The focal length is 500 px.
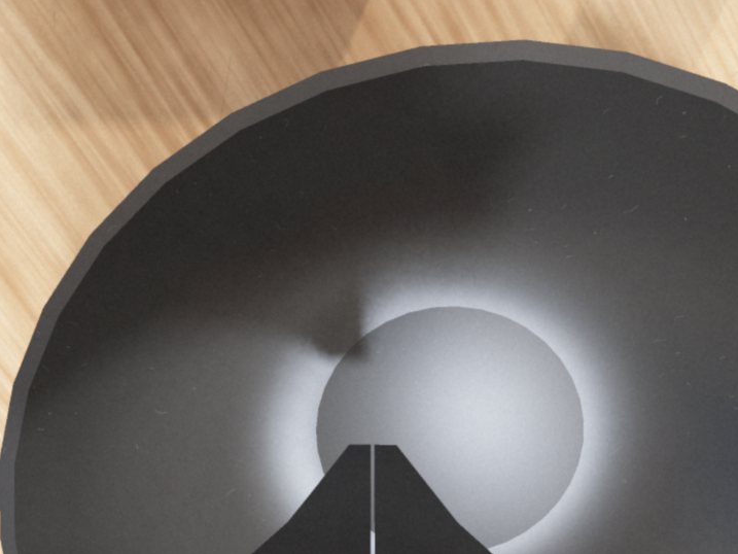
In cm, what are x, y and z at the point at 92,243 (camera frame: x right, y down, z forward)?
(-4.8, -0.6, 8.6)

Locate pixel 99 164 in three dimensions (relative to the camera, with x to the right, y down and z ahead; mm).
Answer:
(-74, -31, 137)

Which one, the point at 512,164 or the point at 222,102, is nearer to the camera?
the point at 512,164

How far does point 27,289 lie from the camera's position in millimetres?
144

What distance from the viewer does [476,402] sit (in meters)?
0.141

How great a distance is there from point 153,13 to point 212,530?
5.39 inches

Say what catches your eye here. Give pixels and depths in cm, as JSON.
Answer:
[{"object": "bowl", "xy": [408, 312], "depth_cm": 13.7}]

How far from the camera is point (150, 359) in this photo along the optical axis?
11.5 centimetres

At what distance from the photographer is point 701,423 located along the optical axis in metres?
0.129

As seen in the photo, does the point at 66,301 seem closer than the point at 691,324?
Yes

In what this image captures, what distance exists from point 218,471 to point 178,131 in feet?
0.302

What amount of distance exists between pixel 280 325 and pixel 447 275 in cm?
4.6

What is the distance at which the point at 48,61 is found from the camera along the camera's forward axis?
0.436 feet

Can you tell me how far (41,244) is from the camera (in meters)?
0.142

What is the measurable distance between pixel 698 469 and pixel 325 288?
10.8 centimetres

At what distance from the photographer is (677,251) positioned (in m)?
0.113

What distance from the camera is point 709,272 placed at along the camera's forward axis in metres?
0.111

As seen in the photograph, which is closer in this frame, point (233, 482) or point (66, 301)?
point (66, 301)
